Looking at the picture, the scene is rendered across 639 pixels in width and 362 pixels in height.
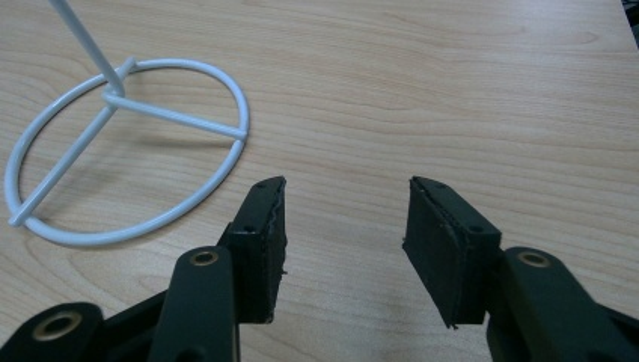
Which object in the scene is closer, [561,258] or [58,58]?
[561,258]

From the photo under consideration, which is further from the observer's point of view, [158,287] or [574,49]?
[574,49]

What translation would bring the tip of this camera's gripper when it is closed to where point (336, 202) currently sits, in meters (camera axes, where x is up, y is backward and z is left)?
(-0.004, -0.045, 0.000)

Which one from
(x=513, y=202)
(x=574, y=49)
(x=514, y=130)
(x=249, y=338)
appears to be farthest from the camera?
(x=574, y=49)

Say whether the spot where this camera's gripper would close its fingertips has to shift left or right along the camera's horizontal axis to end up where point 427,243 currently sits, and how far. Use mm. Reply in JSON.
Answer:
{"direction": "right", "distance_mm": 20}

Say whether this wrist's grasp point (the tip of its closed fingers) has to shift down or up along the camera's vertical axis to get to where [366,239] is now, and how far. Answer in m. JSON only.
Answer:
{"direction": "down", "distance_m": 0.019}

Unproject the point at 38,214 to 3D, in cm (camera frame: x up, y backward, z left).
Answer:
(-1.7, -16.6, 14.3)

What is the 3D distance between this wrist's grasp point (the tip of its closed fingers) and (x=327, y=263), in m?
0.04

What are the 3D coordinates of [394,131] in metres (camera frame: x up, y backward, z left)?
(0.026, -0.178, -0.041)

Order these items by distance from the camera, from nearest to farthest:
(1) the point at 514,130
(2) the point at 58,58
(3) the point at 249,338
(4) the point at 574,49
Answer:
(3) the point at 249,338
(1) the point at 514,130
(4) the point at 574,49
(2) the point at 58,58

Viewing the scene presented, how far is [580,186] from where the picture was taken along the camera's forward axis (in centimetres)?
15.2

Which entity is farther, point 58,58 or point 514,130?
point 58,58

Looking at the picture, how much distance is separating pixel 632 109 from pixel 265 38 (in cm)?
22.4

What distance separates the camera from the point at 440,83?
0.20m

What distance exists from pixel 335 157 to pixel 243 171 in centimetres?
4.8

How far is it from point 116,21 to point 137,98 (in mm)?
106

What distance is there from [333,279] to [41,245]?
0.14 meters

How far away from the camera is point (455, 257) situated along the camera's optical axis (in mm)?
73

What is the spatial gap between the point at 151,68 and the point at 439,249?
0.741 ft

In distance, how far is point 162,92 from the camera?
0.690 ft

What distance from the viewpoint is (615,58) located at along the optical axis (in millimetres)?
198

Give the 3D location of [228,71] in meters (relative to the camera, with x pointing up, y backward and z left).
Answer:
(0.072, -0.217, 0.060)

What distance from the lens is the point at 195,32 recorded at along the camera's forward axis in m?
0.25

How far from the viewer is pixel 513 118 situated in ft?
0.58

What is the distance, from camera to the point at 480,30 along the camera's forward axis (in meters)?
0.22

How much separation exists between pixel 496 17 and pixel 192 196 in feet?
0.77

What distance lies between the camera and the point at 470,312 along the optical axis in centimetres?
7.5
